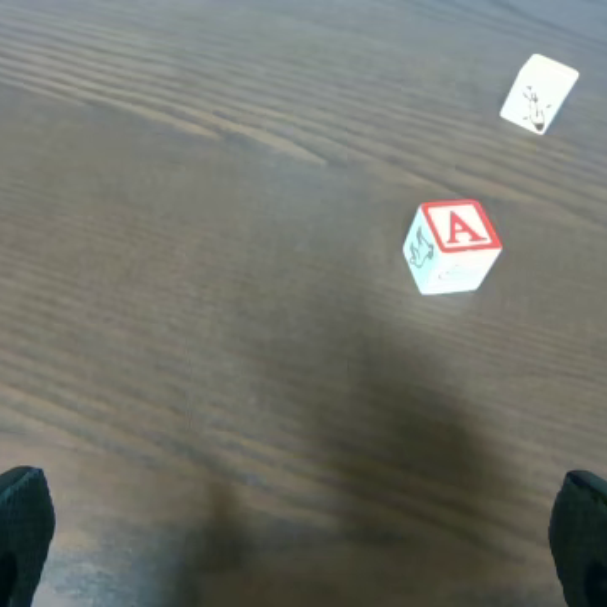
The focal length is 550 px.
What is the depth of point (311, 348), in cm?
23.0
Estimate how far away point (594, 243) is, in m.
0.29
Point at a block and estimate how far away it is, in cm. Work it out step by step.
Location: (452, 247)
Opposite edges: (403, 250), (499, 242)
Size in the image = √((499 - 403)² + (250 - 242)²) = 96 px
True size ≈ 4.3 cm
Depth = focal length × true size / size in the image = 550 × 4.3 / 96 = 24.6 cm
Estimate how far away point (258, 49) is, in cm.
35.1
